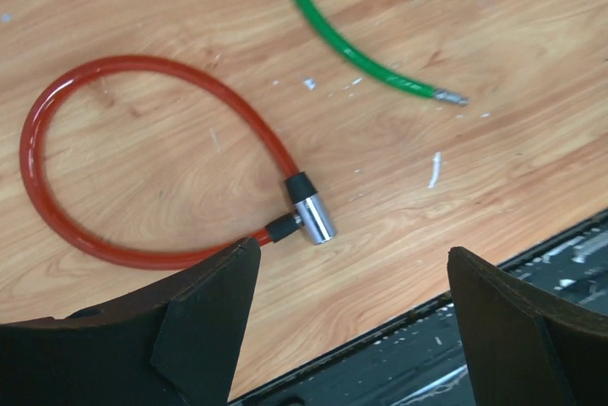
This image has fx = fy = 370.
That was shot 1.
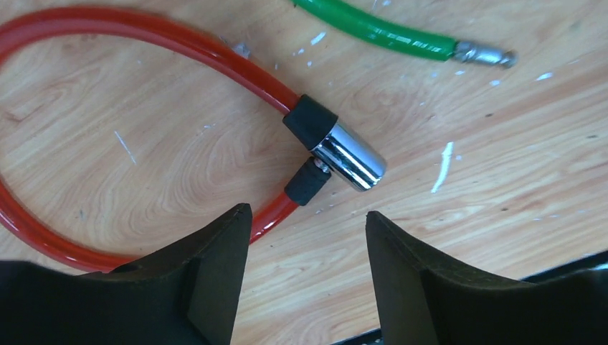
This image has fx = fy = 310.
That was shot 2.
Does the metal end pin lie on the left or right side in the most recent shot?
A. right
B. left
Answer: A
